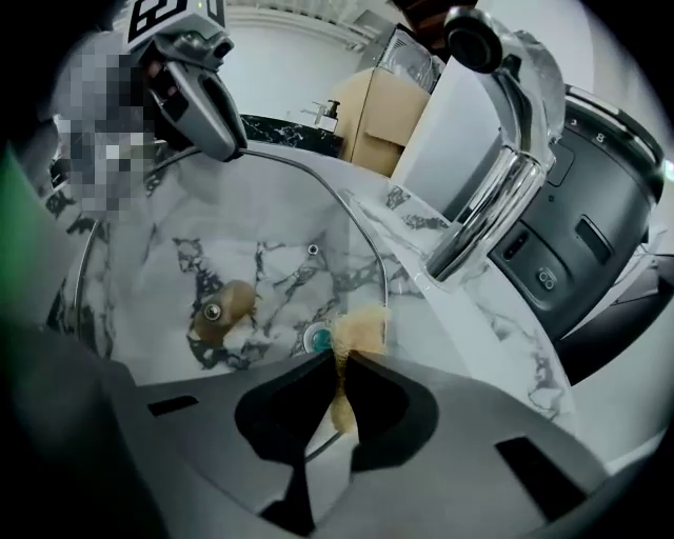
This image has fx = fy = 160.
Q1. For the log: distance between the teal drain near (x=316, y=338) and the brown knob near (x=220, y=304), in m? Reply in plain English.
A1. Just about 0.123m.

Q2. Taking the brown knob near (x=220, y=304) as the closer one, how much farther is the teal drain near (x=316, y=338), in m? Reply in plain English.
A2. The teal drain near (x=316, y=338) is farther by 0.081m.

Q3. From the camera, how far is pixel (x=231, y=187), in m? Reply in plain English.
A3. Estimated at 0.195m.

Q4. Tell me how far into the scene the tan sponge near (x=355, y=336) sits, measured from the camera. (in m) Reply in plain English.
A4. Roughly 0.114m.

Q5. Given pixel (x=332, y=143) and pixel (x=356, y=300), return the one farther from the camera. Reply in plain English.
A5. That's pixel (x=332, y=143).

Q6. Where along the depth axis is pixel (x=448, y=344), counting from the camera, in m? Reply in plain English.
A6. It's about 0.097m away.

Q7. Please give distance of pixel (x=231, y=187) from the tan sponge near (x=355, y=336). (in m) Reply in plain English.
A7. Around 0.261m, point to point.

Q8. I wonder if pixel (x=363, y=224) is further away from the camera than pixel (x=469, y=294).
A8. yep

